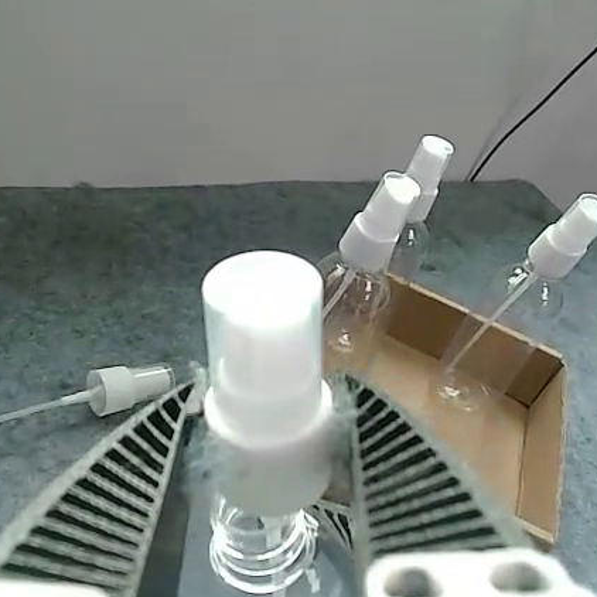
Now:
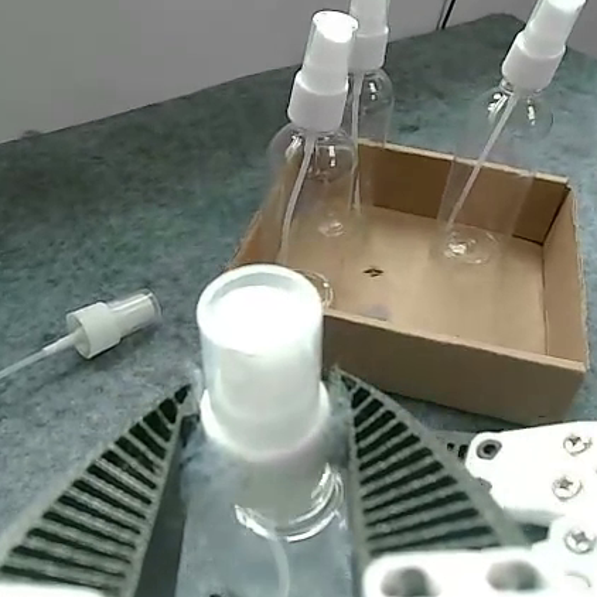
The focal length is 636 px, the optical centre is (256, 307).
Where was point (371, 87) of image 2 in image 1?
[410, 233]
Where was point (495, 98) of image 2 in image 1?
[516, 272]
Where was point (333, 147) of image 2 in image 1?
[370, 283]
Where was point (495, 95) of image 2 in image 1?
[517, 270]
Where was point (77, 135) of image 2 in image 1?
[127, 198]
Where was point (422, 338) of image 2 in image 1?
hidden
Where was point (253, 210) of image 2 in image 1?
hidden
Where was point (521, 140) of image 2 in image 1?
[531, 314]
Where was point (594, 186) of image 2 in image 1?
[583, 363]
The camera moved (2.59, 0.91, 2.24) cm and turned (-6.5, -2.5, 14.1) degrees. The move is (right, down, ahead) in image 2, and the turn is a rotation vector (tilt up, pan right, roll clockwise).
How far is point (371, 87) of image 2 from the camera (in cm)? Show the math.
In image 1: (410, 233)
Lens distortion: small
Without the rotation = (410, 233) rotated by (6.5, 2.5, -14.1) degrees = (411, 118)
Disparity in x = 411 − 371 = 40 px
Pixels from centre = 411 − 256 = 155 px
Depth = (focal length × move right − pixels from centre × move ahead) / disparity = (636 × 2.59 − 155 × 2.24) / 40 = (1647.24 − 347.2) / 40 = 1300.04 / 40 = 32.5 cm
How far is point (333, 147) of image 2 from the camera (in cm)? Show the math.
In image 1: (370, 283)
Lens distortion: small
Without the rotation = (370, 283) rotated by (6.5, 2.5, -14.1) degrees = (382, 179)
Disparity in x = 382 − 333 = 49 px
Pixels from centre = 382 − 256 = 126 px
Depth = (focal length × move right − pixels from centre × move ahead) / disparity = (636 × 2.59 − 126 × 2.24) / 49 = (1647.24 − 282.24) / 49 = 1365 / 49 = 27.9 cm
